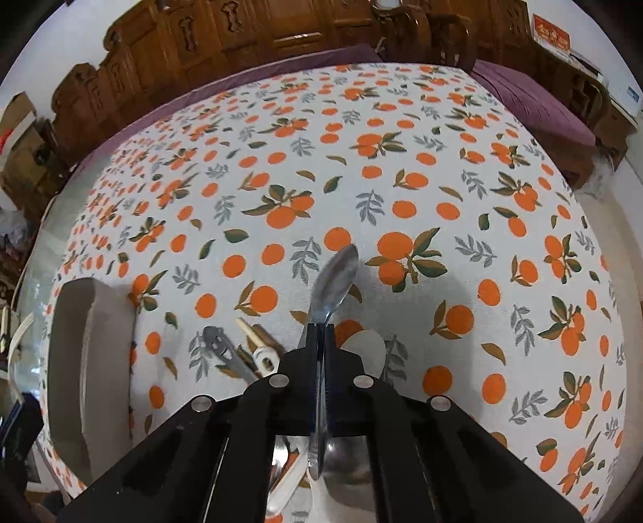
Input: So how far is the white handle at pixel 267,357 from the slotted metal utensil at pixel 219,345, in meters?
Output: 0.045 m
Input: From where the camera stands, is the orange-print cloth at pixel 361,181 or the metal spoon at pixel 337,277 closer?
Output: The metal spoon
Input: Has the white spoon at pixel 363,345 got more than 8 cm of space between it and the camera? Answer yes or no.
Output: Yes
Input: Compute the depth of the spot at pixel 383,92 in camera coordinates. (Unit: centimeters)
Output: 29.1 cm
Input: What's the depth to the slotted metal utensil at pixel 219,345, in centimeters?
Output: 16.8 cm
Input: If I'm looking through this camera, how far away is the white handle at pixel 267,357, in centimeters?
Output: 14.9 cm
